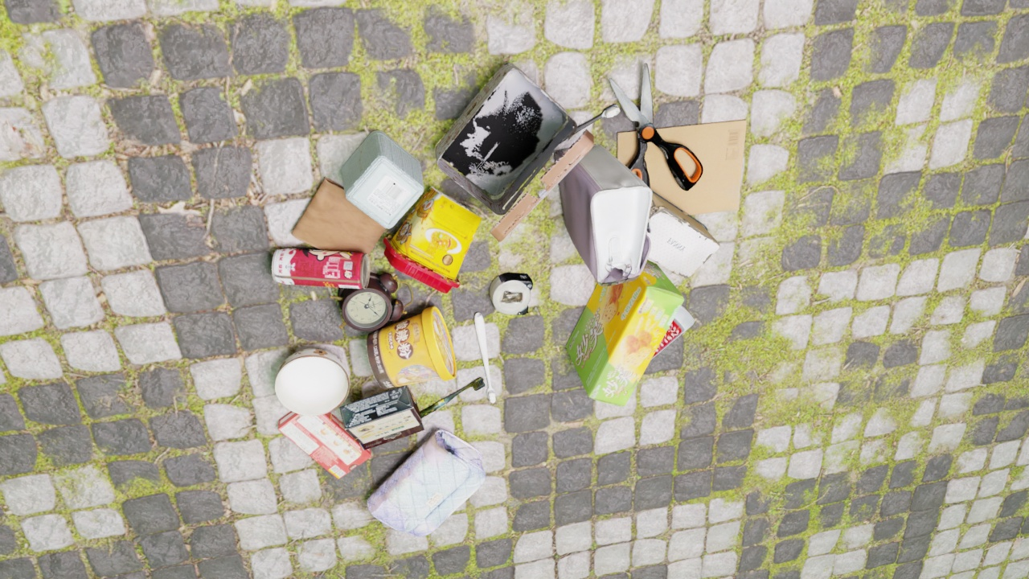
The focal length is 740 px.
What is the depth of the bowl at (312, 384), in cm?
117.1
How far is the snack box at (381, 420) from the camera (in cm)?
121.8
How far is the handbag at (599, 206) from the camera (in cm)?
106.5
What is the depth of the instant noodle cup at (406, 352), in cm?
116.0
